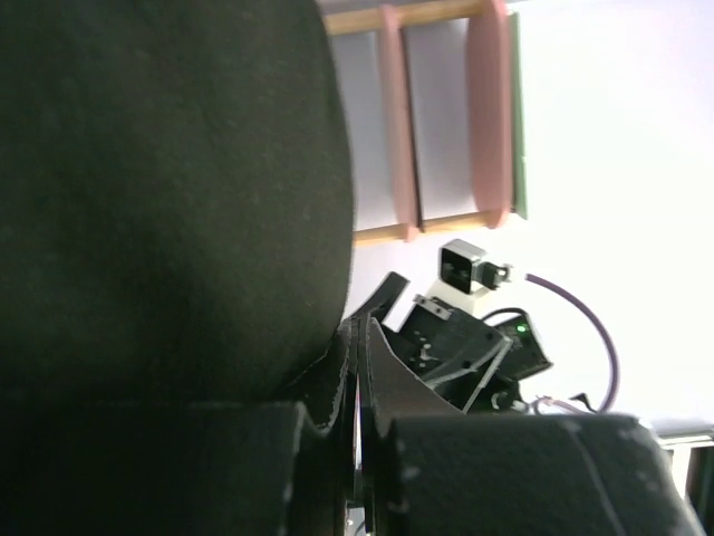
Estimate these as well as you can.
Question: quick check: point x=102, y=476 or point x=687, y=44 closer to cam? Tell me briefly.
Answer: It's point x=102, y=476.

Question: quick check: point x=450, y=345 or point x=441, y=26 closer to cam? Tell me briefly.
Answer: It's point x=450, y=345.

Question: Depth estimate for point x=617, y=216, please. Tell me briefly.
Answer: It's 90.2 cm away.

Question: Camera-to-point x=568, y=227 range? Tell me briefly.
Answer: Somewhere near 91.5 cm.

